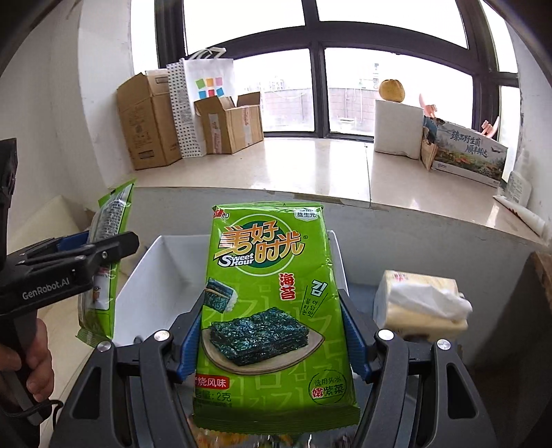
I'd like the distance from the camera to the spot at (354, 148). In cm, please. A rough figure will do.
Approximately 64 cm.
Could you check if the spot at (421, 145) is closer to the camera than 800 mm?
yes
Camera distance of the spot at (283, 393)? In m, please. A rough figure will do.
It's 0.07 m away.
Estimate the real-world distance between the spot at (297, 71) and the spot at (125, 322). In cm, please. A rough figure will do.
Just about 98 cm.
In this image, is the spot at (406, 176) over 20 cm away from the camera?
yes
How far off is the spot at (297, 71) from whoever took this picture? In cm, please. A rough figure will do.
The camera is 68 cm from the spot at (297, 71).
